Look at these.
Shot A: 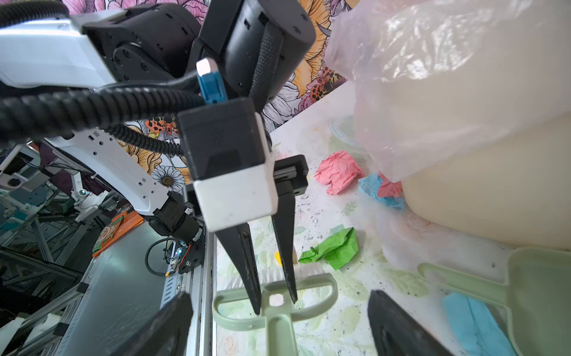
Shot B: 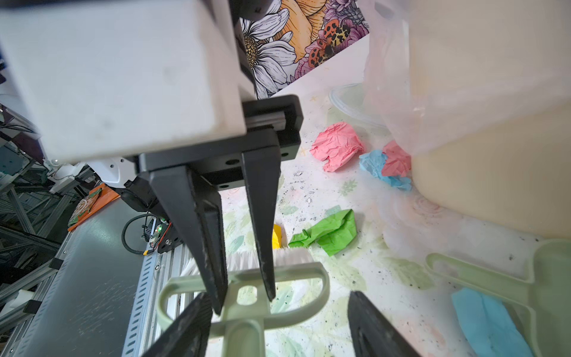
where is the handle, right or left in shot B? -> right
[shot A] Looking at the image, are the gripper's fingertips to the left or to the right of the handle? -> left
